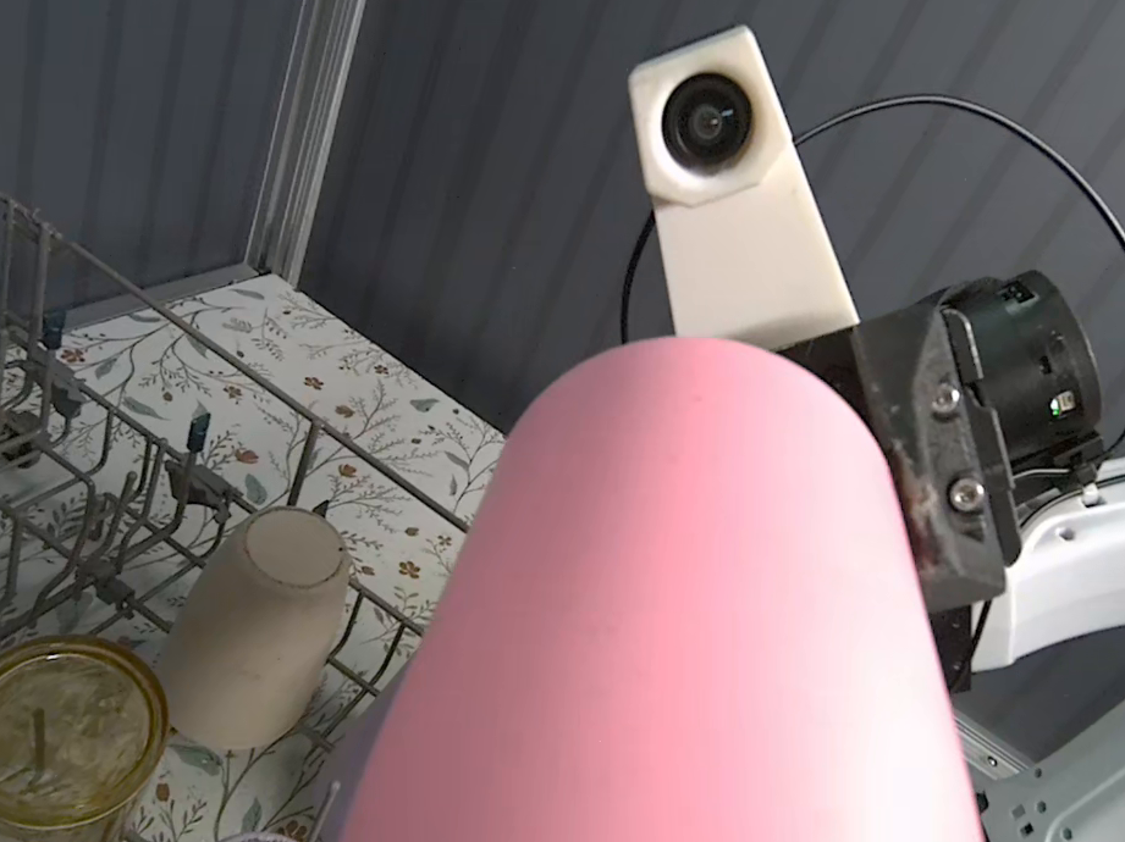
The beige cup at (255, 631) would vanish from the frame earliest under a pan in which direction, right or left?
right

Would a person facing the camera need to reach to their right to get the beige cup at (255, 631)?
yes

